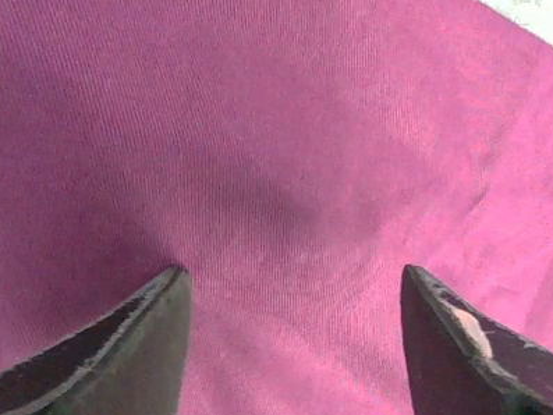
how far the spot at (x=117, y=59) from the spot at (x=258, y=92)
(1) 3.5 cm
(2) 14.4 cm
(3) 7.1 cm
1
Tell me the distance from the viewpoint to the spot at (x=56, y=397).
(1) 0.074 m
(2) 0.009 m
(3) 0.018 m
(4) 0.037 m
1
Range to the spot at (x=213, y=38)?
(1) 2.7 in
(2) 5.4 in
2
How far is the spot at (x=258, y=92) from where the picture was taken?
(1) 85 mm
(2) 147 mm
2
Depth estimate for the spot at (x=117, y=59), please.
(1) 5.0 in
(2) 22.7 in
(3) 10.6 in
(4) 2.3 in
1
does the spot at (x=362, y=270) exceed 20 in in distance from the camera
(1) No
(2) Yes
1
